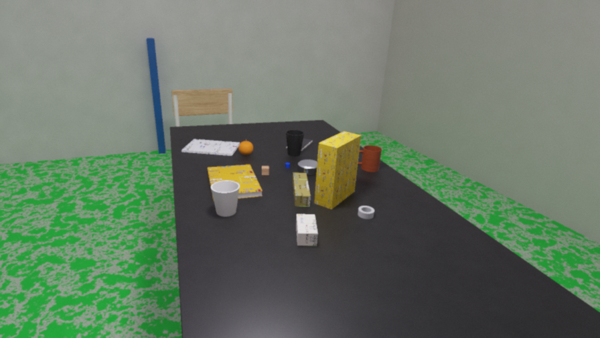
the book near column 238, row 176 z distance from camera = 1.30 meters.
distance from camera to the can near column 307, row 167 = 1.37 meters.
the box near column 306, row 230 depth from viewpoint = 0.95 meters.
point column 187, row 163 camera depth = 1.43 meters.
